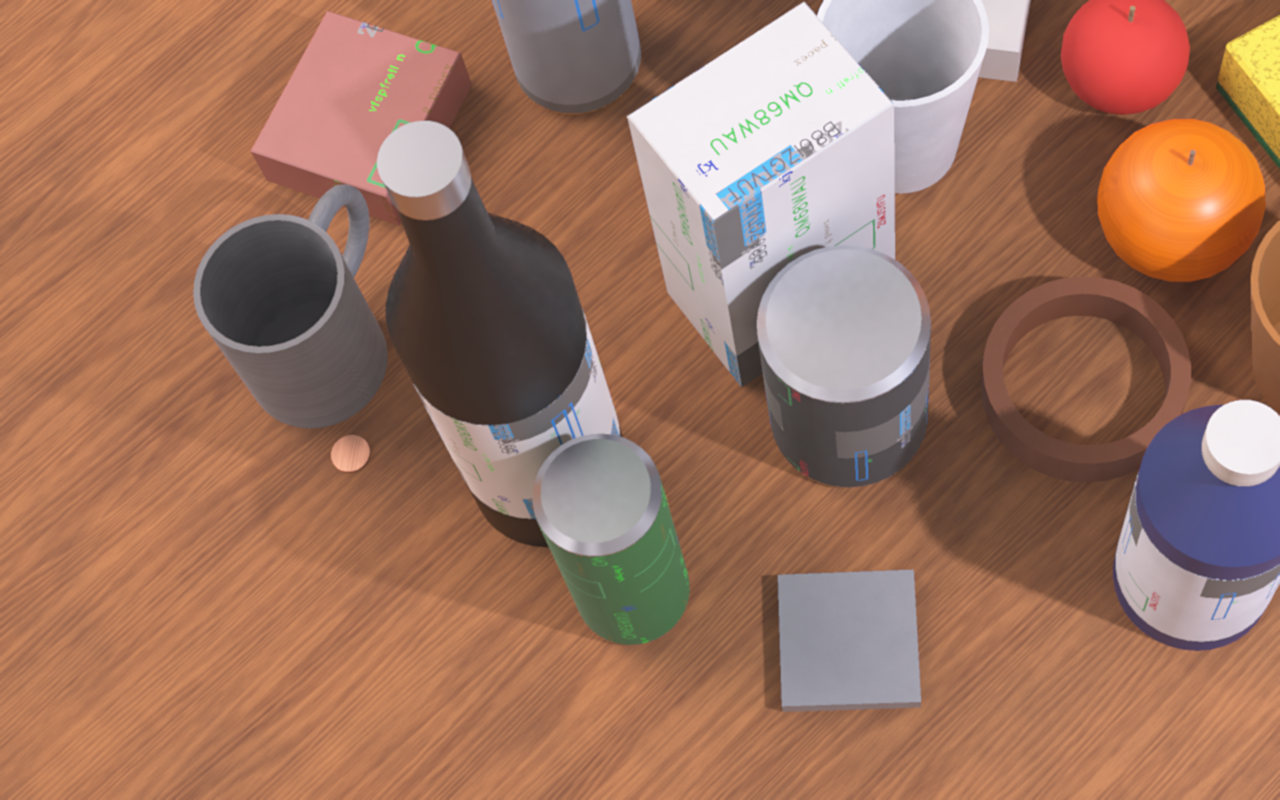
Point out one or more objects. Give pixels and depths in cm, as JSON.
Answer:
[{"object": "tile", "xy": [848, 641], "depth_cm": 95.1}, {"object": "coin", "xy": [350, 453], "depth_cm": 102.3}]

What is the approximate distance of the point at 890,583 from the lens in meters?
0.960

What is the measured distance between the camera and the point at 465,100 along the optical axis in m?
1.097

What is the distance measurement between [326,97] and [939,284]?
32.1 cm

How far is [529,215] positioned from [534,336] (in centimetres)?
25.8

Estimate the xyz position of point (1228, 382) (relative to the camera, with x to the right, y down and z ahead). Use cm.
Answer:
(27.4, -0.8, 98.9)

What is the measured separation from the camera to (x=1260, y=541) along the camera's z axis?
829mm

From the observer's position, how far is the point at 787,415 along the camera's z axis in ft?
3.066

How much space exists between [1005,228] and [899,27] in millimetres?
110

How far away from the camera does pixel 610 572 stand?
872mm

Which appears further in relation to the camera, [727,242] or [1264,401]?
[1264,401]

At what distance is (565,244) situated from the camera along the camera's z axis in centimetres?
105.7

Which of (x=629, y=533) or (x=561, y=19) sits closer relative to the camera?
(x=629, y=533)

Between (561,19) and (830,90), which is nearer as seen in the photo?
(830,90)

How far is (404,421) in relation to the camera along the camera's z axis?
102.9 centimetres

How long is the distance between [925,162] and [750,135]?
0.167 m

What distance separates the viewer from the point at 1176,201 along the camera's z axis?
956 millimetres

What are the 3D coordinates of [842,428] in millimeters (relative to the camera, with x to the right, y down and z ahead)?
(88, 12, 919)
